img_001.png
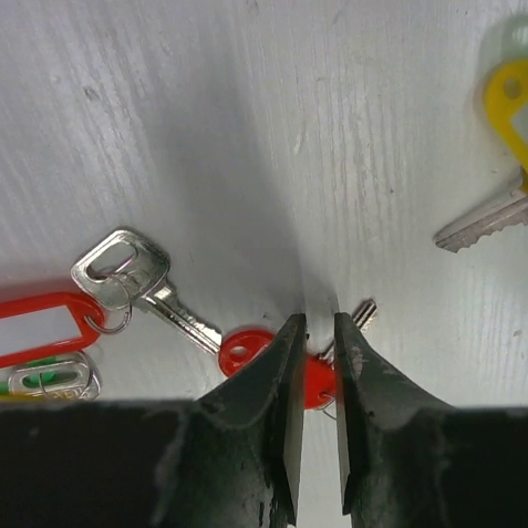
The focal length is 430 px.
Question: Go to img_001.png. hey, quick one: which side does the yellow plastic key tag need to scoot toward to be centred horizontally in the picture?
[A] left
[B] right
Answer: A

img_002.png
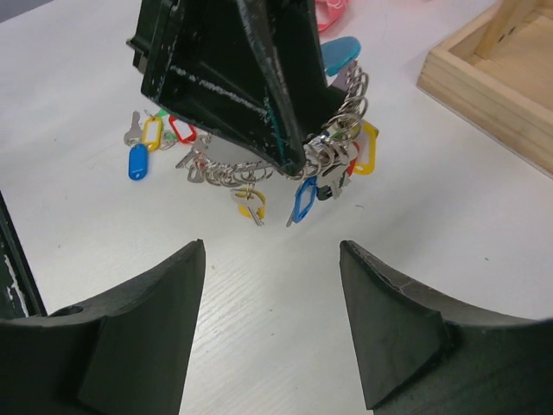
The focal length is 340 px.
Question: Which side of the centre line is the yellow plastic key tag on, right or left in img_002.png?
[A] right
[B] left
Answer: B

